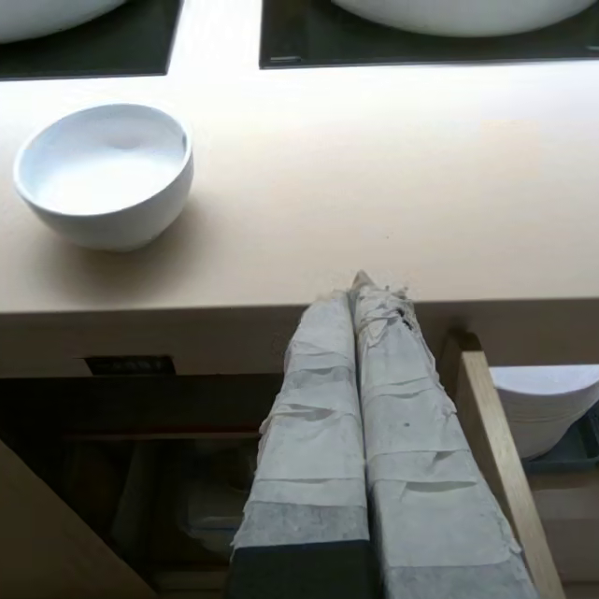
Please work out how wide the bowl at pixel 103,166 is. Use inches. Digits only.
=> 4.5
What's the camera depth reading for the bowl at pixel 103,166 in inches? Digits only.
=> 16.7
